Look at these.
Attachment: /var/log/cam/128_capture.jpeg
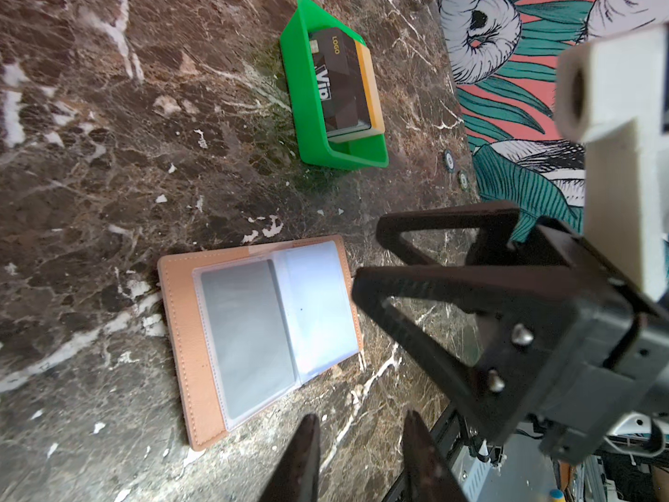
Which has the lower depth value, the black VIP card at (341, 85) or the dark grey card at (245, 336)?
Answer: The dark grey card.
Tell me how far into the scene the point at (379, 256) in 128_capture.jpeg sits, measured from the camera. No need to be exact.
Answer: 35 centimetres.
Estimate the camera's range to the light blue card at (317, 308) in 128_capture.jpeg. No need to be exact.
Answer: 25 centimetres.
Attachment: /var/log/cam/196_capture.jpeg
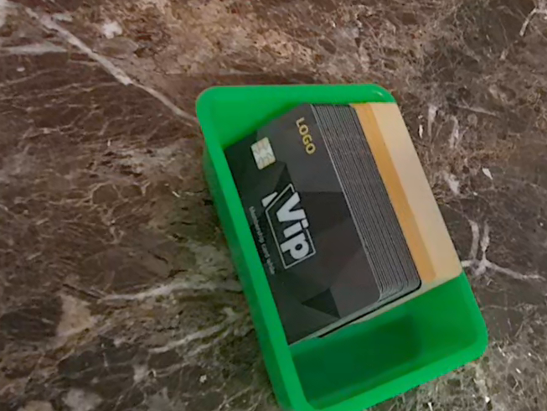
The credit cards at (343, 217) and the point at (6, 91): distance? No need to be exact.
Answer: 14 centimetres.
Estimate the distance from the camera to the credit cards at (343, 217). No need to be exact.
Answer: 23 centimetres.
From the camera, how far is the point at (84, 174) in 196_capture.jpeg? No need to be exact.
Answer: 26 centimetres.
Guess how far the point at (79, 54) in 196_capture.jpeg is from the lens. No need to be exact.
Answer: 28 centimetres.
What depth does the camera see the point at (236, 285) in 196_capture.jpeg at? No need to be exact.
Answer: 26 centimetres.
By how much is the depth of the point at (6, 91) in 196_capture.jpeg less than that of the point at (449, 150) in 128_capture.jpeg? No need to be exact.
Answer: 29 centimetres.
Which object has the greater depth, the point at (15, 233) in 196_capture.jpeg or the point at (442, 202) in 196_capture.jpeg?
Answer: The point at (442, 202) in 196_capture.jpeg.
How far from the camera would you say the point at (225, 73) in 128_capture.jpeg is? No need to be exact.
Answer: 24 centimetres.
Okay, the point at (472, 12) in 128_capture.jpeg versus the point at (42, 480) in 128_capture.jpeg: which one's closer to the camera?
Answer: The point at (42, 480) in 128_capture.jpeg.
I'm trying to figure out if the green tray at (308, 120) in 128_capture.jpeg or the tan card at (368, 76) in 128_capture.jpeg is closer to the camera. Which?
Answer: The green tray.
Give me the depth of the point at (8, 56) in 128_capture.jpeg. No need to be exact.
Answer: 16 centimetres.
